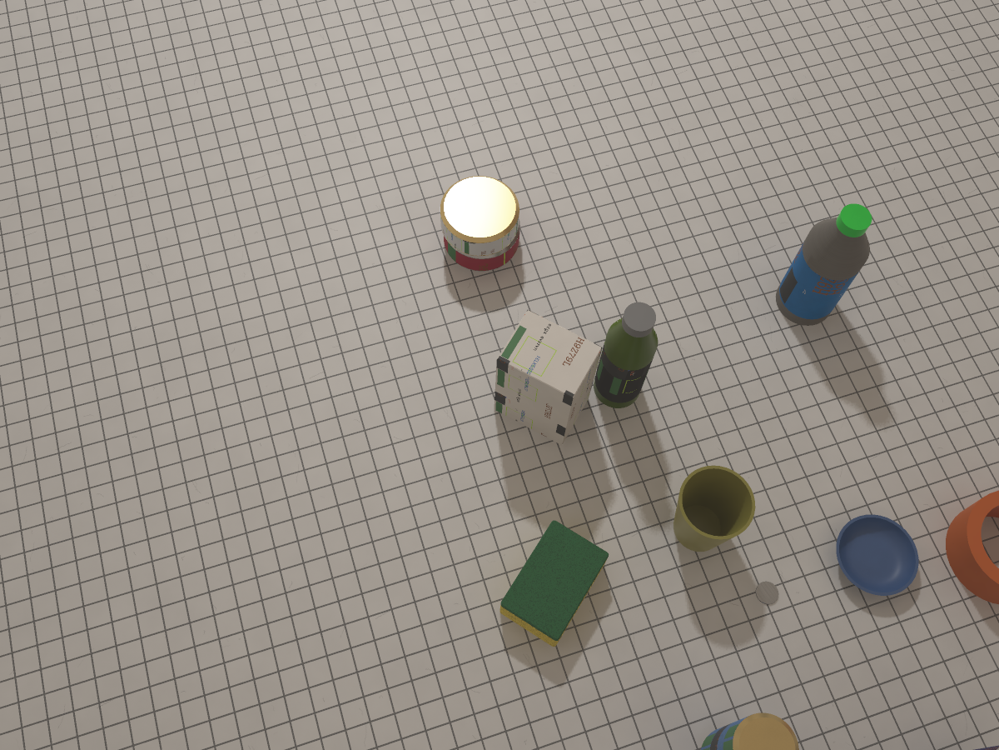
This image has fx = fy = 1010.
The sponge seen at (553, 582) is at a depth of 95.0 cm.
From the sponge seen at (553, 582) to the cup seen at (713, 507) it is 18.6 cm.
Measured point to point, pixel (504, 323) and the bottle seen at (825, 267) are 33.6 cm apart.
